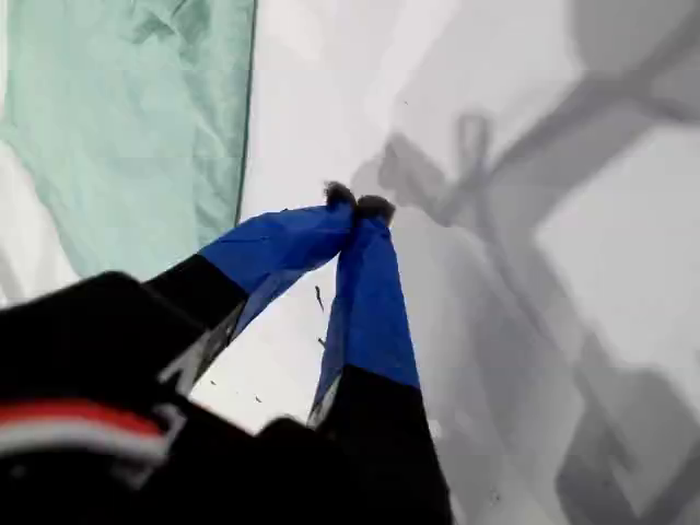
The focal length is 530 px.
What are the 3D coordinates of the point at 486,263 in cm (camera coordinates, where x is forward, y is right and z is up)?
(16.0, 4.2, 0.0)

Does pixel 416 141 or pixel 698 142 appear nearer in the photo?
pixel 698 142

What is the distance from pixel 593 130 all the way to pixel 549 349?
0.202ft

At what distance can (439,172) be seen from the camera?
0.161 m

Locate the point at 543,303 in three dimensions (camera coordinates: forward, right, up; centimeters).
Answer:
(15.2, 5.6, -1.2)

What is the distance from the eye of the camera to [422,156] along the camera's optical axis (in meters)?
0.164

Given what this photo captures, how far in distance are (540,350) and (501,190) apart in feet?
0.157

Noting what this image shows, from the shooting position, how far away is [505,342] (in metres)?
0.163

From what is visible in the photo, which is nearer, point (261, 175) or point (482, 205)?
point (482, 205)

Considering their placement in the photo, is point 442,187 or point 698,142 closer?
point 698,142

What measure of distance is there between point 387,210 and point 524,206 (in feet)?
0.149

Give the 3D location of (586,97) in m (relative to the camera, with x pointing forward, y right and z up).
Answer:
(0.130, 0.058, 0.040)

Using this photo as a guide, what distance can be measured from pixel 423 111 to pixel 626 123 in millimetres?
55

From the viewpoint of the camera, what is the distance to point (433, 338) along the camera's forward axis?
0.592ft

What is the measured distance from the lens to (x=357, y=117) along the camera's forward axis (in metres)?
0.176

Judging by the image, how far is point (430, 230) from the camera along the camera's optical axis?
169 millimetres

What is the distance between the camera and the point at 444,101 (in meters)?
0.154

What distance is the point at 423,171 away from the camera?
0.541 feet

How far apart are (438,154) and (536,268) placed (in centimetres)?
4.4

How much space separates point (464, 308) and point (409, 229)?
0.102ft

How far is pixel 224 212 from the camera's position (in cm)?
23.0
